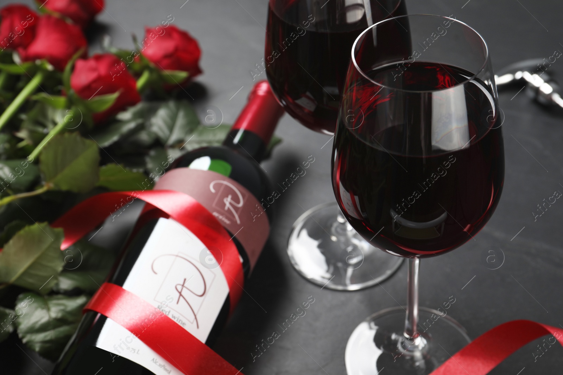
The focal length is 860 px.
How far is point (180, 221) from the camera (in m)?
0.466
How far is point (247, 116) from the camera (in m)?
0.533
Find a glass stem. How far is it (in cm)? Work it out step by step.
Pixel: (412, 303)
Edge pixels: (411, 343), (413, 259)
Apparent size = sqrt((413 - 411)^2 + (343 - 259)^2) = 84 px
True size: about 4.8 cm
Distance = focal length * true size / apparent size = 860 * 4.8 / 84 = 49.1 cm
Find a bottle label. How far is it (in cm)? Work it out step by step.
Pixel: (224, 205)
Edge pixels: (174, 168), (267, 238)
Apparent size = sqrt((267 - 174)^2 + (238 - 168)^2) = 116 px
True size: about 6.7 cm
Distance = focal length * true size / apparent size = 860 * 6.7 / 116 = 49.7 cm
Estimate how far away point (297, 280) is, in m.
0.534
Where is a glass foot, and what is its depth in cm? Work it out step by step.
Pixel: (336, 252)
Edge pixels: (292, 228), (386, 278)
Apparent size = sqrt((386 - 292)^2 + (278 - 228)^2) = 106 px
True size: about 7.0 cm
Distance = focal length * true size / apparent size = 860 * 7.0 / 106 = 56.8 cm
